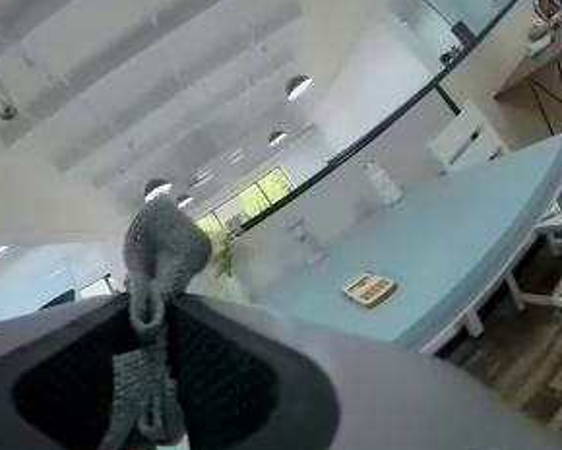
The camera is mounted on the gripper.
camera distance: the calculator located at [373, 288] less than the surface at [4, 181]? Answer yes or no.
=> Yes.
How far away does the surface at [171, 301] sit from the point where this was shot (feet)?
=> 0.3
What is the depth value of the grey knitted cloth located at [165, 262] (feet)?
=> 0.3
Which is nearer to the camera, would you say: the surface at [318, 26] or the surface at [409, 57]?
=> surface at [409, 57]
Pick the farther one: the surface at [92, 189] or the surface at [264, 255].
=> surface at [92, 189]
